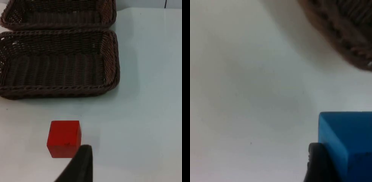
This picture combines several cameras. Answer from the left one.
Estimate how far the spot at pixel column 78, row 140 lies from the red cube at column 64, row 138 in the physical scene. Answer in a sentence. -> The segment joining the red cube at column 64, row 138 and the spot at pixel column 78, row 140 has a length of 3.0 cm.
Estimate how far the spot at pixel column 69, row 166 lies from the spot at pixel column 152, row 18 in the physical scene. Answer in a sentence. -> The segment joining the spot at pixel column 152, row 18 and the spot at pixel column 69, row 166 has a length of 66.1 cm.
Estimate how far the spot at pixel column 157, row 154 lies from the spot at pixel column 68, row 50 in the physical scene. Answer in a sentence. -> The segment joining the spot at pixel column 68, row 50 and the spot at pixel column 157, row 154 has a length of 32.3 cm.
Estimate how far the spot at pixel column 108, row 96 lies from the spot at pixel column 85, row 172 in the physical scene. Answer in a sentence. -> The segment joining the spot at pixel column 85, row 172 and the spot at pixel column 108, row 96 has a length of 41.1 cm.
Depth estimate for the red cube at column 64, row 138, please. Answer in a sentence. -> The red cube at column 64, row 138 lies at roughly 38.2 cm from the camera.
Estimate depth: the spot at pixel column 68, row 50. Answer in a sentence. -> The depth of the spot at pixel column 68, row 50 is 57.5 cm.
